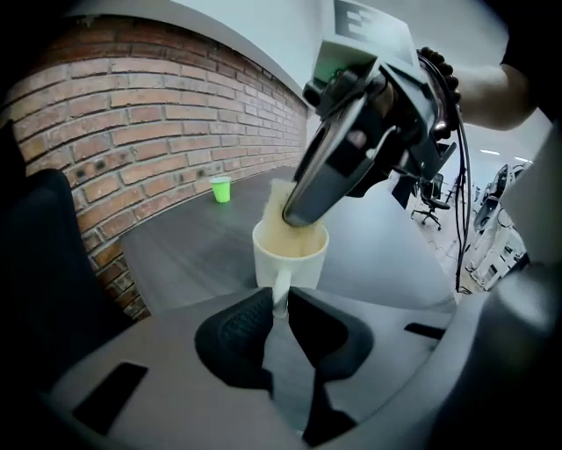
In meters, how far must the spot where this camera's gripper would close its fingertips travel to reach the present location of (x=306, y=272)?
0.033

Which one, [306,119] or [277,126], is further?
[306,119]

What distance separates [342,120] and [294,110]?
1.635 m

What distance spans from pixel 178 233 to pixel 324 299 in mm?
379

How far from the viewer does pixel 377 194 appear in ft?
2.014

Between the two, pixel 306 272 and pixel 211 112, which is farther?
pixel 211 112

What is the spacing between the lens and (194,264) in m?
0.217

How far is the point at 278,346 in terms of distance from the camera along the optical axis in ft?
0.400

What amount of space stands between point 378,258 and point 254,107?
1011mm

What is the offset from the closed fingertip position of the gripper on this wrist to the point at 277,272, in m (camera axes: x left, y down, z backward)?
(0.016, 0.001, -0.029)

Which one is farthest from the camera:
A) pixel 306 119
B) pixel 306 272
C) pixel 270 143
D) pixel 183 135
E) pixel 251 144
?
pixel 306 119

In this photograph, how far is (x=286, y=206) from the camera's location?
0.108 meters

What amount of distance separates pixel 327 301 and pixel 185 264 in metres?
0.261

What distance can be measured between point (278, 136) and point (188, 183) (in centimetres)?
90.3

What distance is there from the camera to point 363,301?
0.167 metres

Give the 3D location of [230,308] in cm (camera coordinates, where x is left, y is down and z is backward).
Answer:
(3.2, 5.0, -6.7)

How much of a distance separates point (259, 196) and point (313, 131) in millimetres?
1740

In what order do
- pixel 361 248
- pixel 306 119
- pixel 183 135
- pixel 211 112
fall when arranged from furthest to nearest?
pixel 306 119 → pixel 211 112 → pixel 183 135 → pixel 361 248

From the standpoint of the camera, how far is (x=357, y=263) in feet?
0.761

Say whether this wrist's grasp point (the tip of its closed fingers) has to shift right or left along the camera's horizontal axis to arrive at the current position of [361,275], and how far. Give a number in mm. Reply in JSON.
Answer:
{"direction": "right", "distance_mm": 129}

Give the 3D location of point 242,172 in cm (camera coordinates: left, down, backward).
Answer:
(25.9, -31.6, -77.4)

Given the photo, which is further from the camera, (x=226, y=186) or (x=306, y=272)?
(x=226, y=186)

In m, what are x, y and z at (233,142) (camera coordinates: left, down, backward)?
(0.281, -0.442, -0.634)

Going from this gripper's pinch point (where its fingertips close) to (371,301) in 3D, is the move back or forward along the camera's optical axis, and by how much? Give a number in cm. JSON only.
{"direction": "forward", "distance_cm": 5.5}

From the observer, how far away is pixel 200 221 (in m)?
0.351

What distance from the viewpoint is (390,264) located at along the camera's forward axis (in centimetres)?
22.2

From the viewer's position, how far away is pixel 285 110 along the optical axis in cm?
103.2
